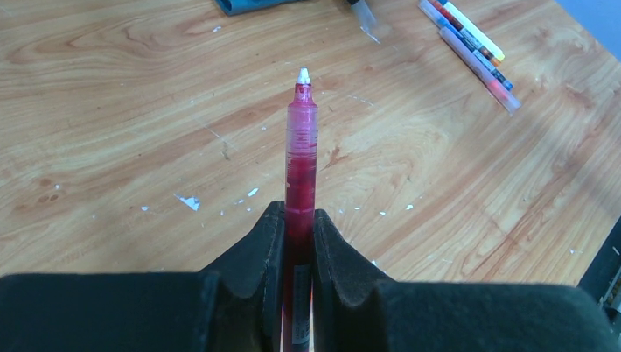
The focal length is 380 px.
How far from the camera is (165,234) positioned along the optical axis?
0.752ft

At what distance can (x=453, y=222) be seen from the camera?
1.012ft

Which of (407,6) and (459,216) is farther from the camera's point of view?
(407,6)

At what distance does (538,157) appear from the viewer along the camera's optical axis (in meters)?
0.384

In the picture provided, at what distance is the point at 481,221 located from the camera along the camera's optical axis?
319mm

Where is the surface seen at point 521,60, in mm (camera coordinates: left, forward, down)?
(-257, 458, -140)

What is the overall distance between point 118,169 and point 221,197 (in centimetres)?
6.7

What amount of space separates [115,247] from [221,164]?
85 millimetres

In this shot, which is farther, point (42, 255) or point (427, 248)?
point (427, 248)

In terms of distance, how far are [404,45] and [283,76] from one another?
0.499 ft

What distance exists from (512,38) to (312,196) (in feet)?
1.550

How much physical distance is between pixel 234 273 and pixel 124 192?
0.181m

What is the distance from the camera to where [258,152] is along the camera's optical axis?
0.906ft

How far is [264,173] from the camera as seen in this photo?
0.270m

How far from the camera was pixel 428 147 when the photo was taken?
337 mm

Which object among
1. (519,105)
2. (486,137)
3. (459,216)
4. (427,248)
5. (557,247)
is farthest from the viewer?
(519,105)

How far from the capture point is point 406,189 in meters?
0.307

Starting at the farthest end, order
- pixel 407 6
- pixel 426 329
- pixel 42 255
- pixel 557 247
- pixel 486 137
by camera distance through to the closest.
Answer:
1. pixel 407 6
2. pixel 486 137
3. pixel 557 247
4. pixel 42 255
5. pixel 426 329

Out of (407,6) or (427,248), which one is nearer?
(427,248)

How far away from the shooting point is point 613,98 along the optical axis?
1.615ft

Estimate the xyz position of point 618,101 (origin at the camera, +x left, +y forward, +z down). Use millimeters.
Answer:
(-401, 493, -97)

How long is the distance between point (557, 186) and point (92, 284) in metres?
0.428

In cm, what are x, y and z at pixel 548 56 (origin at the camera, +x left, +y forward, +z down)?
(-30.7, 48.5, -15.4)
